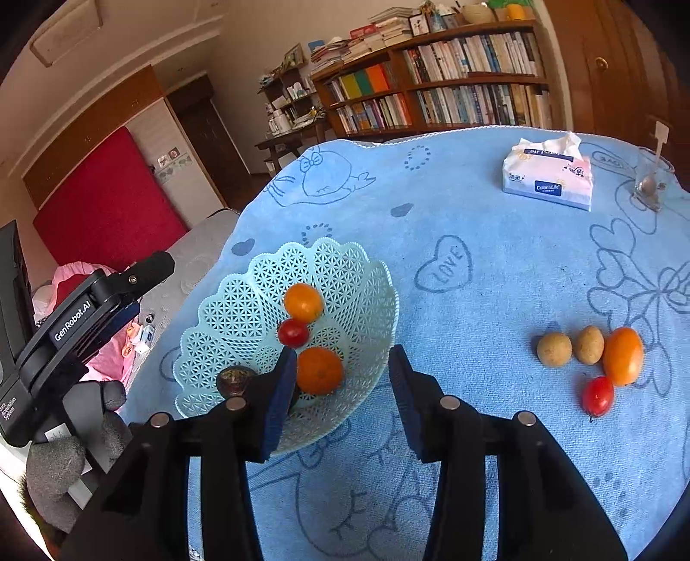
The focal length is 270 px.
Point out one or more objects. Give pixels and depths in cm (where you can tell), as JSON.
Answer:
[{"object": "clear glass", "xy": [651, 181]}, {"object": "tissue pack", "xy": [548, 175], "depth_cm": 22.9}, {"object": "blue towel", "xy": [496, 268], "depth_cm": 22.5}]

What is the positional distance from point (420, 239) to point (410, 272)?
53mm

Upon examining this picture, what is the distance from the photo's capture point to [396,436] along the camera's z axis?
0.162m

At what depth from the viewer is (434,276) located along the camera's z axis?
0.247 m

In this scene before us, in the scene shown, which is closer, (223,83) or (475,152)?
(475,152)

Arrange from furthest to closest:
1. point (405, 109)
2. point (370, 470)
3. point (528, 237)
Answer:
1. point (405, 109)
2. point (528, 237)
3. point (370, 470)

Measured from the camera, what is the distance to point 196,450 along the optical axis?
5.8cm

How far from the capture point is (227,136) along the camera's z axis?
15.393 ft

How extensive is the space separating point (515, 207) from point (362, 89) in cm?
170.8

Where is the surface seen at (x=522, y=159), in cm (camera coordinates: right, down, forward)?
(22.9, -15.8, 25.4)

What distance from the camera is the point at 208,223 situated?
210.2cm

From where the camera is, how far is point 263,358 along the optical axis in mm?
252

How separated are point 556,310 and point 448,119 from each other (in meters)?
1.404

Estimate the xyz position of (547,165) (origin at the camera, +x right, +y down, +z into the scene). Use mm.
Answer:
(251, -146, 228)

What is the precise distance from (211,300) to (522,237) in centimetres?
34.6

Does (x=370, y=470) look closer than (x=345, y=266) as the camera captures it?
Yes

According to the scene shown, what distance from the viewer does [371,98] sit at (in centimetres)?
144.4

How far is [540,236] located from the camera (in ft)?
0.737
